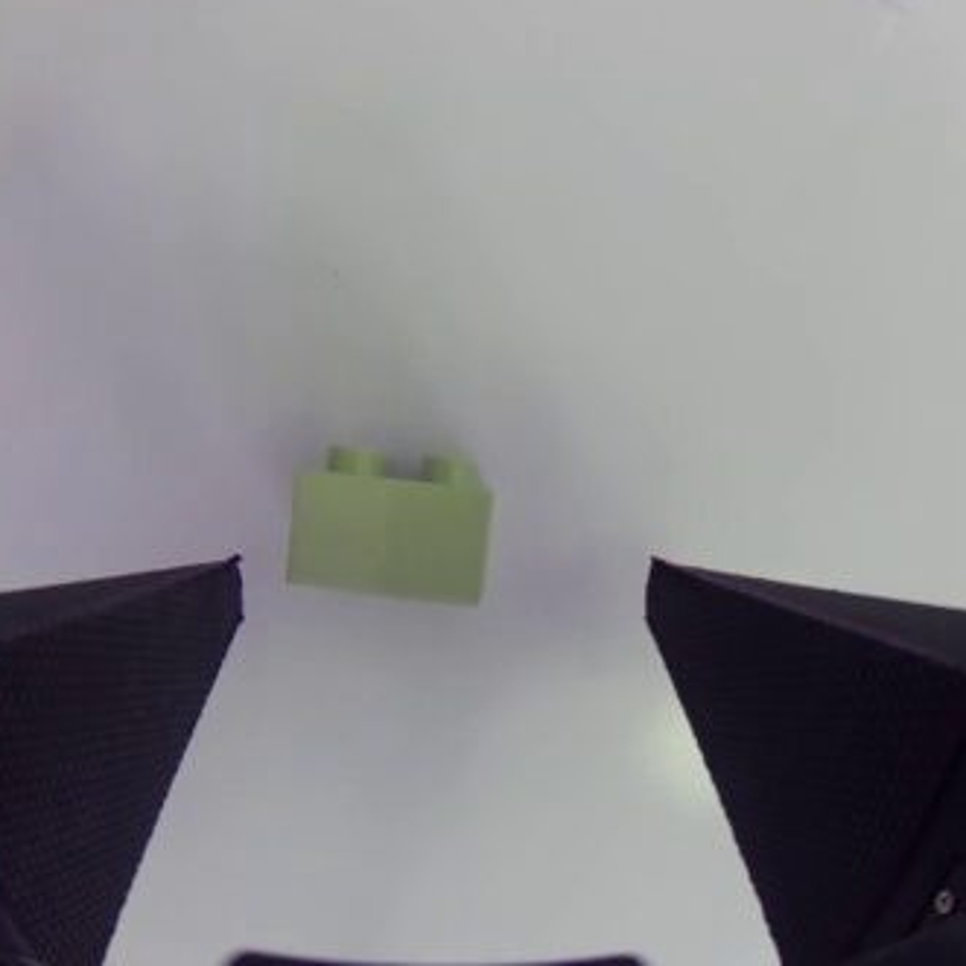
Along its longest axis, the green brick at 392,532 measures 1.2 inches.
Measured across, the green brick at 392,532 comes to 0.7 inches.
